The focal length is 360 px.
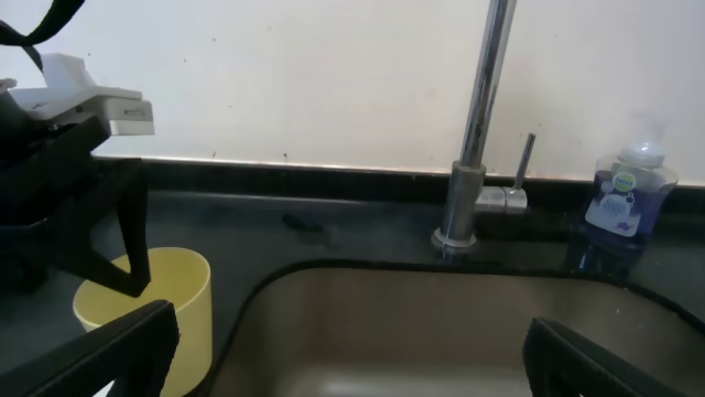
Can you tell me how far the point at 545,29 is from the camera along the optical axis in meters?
0.437

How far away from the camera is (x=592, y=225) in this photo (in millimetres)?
468

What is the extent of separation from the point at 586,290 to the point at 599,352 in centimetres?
39.7

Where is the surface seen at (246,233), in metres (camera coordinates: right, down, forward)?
(-0.126, 0.037, 0.435)

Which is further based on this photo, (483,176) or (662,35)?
(662,35)

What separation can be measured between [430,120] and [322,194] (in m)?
0.179

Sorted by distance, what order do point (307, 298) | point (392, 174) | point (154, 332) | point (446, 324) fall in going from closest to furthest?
1. point (154, 332)
2. point (307, 298)
3. point (446, 324)
4. point (392, 174)

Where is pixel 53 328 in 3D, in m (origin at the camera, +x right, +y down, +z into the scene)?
(-0.248, 0.105, 0.298)

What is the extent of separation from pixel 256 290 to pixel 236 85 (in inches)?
10.79

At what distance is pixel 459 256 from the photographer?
41.3cm

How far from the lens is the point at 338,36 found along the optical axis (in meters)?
0.441

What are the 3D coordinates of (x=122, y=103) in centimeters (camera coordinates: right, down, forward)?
(-14.8, -6.4, 23.2)

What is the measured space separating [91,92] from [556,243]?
488mm

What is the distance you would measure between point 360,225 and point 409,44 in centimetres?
23.2

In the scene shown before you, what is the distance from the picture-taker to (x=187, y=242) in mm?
413

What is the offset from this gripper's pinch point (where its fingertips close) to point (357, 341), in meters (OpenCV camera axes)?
(0.008, 0.134, 0.338)

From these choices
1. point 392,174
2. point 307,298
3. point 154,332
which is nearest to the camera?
point 154,332

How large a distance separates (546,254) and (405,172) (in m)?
0.203

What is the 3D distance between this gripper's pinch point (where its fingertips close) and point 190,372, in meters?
0.188

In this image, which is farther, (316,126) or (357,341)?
(316,126)

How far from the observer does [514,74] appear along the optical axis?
461mm

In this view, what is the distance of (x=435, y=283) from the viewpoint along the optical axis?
401 millimetres

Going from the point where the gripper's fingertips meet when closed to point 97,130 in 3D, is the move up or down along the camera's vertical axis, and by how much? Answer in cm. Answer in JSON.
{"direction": "up", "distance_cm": 7.1}

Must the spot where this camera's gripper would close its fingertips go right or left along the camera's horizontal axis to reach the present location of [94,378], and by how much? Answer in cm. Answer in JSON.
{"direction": "left", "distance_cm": 4.8}

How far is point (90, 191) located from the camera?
0.559 ft

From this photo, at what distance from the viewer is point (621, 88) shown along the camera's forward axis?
1.531ft
